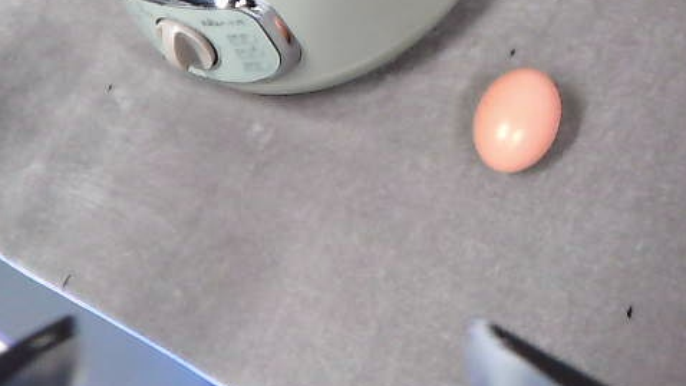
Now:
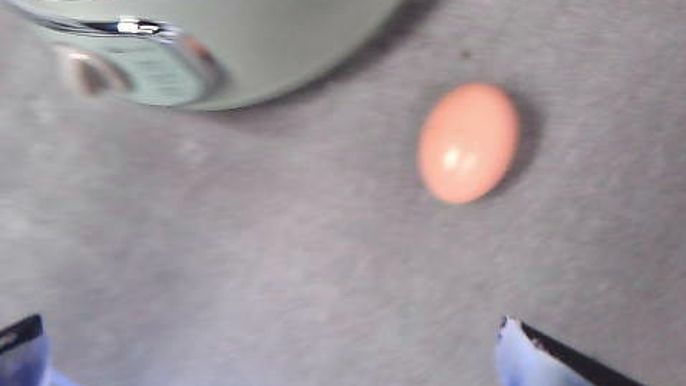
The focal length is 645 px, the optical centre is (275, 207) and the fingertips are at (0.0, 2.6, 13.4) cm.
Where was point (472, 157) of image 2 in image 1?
[520, 133]
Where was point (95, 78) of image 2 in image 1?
[187, 51]
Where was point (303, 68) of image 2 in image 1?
[369, 54]
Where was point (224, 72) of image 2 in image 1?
[301, 50]
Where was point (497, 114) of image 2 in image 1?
[543, 94]
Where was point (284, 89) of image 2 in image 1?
[350, 75]
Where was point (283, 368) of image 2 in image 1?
[341, 319]
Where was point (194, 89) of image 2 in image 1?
[273, 65]
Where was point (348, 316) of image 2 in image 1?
[403, 274]
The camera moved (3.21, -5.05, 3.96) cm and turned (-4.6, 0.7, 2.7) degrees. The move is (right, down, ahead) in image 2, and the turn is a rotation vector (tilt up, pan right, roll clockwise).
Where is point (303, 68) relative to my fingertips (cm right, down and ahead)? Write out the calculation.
Match in image 1: (369, 54)
Lens distortion: small
With the camera's turn undone = (369, 54) rotated by (4.6, -0.7, -2.7) degrees = (354, -6)
Shift in y = -6 - 68 = -74 px
Pixels from centre = -6 - 207 = -213 px
Depth = (focal length * move down - pixels from centre * move ahead) / shift = (645 * (-5.05) - (-213) * 3.96) / (-74) = (-3257.25 - (-843.48)) / (-74) = -2413.77 / (-74) = 32.6 cm
Right of the camera = (x - centre x) * depth / focal length = (303 - 275) * 32.6 / 645 = 1.4 cm
Down from the camera = (y - centre y) * depth / focal length = (68 - 207) * 32.6 / 645 = -7.0 cm
From the fingertips = (right, down, depth) - fingertips = (1.4, -7.0, 32.6) - (0.0, 2.6, 13.4) = (1.4, -9.6, 19.2) cm
Would the fingertips close on that exact spot? no
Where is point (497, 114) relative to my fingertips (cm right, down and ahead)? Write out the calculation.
Match in image 1: (543, 94)
Lens distortion: small
With the camera's turn undone = (543, 94) rotated by (4.6, -0.7, -2.7) degrees = (532, 28)
Shift in y = 28 - 114 = -86 px
Pixels from centre = 28 - 207 = -179 px
Depth = (focal length * move down - pixels from centre * move ahead) / shift = (645 * (-5.05) - (-179) * 3.96) / (-86) = (-3257.25 - (-708.84)) / (-86) = -2548.41 / (-86) = 29.6 cm
Right of the camera = (x - centre x) * depth / focal length = (497 - 275) * 29.6 / 645 = 10.2 cm
Down from the camera = (y - centre y) * depth / focal length = (114 - 207) * 29.6 / 645 = -4.3 cm
From the fingertips = (right, down, depth) - fingertips = (10.2, -4.3, 29.6) - (0.0, 2.6, 13.4) = (10.2, -6.9, 16.2) cm
Would the fingertips close on that exact spot? no
